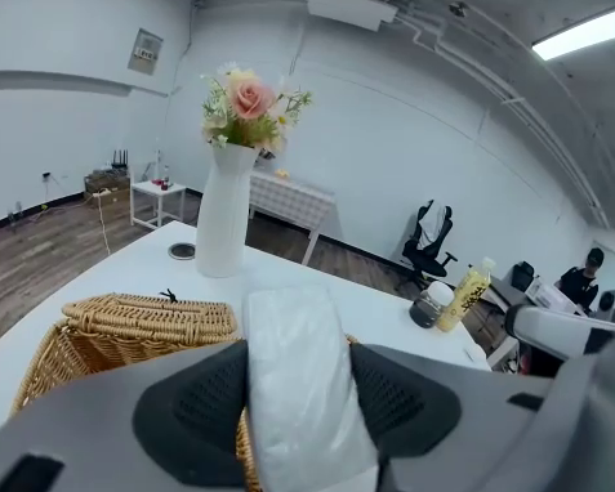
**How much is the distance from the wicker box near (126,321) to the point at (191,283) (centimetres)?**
18

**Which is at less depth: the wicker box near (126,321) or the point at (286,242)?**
wicker box near (126,321)

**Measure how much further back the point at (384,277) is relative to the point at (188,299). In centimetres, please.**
199

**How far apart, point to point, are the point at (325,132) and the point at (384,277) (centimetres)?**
191

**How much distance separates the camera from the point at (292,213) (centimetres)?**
157

